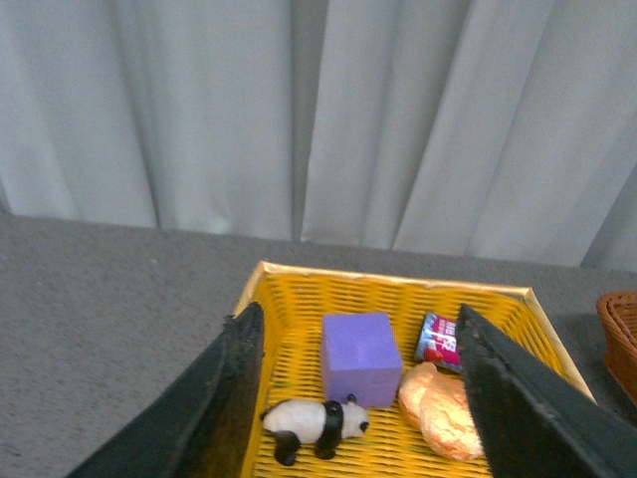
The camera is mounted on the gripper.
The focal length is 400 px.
(1) So how far away from us is the spot at pixel x=405, y=294 in this picture (m)?
Solution: ~0.40 m
(2) Which one is more distant from the lens: the spot at pixel x=542, y=150 or the spot at pixel x=49, y=428?
Solution: the spot at pixel x=542, y=150
(3) Estimate the distance that separates the spot at pixel x=237, y=182 and the spot at pixel x=27, y=208. Answer in m.
Solution: ~0.30 m
(4) Relative to the spot at pixel x=520, y=372, how far back does the spot at pixel x=358, y=63 sit (m)?
Solution: ~0.32 m
(5) how far away is the spot at pixel x=27, y=208 from the camera in this shot
Answer in m.
Solution: ~0.53 m
(6) How far from the spot at pixel x=358, y=63 is the spot at pixel x=405, y=294 (m)?
Solution: ~0.23 m
